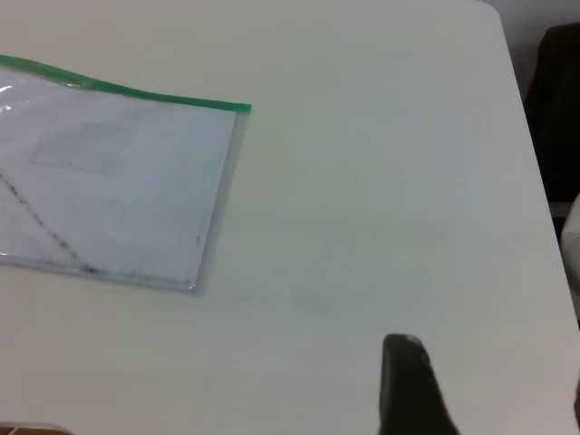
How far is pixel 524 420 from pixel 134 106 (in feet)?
1.612

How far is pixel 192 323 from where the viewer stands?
1.588 ft

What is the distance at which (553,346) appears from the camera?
1.612 feet

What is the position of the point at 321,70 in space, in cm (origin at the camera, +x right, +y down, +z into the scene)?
(4.3, -18.2, 66.1)

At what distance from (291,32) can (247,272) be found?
34.0 cm

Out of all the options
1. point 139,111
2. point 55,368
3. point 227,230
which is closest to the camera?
point 55,368

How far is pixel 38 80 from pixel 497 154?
1.695ft

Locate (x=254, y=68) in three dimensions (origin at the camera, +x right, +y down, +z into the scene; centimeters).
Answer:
(-3.7, -18.3, 65.7)

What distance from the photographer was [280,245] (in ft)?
1.743

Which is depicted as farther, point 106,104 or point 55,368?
point 106,104

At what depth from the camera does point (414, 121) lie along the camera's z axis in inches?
24.63

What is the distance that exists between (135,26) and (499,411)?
0.582 meters

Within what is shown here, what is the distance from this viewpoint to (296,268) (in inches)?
20.41

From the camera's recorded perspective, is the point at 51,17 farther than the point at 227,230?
Yes

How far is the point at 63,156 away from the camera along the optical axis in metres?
0.573

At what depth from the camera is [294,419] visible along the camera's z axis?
0.446 m

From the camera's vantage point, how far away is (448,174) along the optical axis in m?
0.588
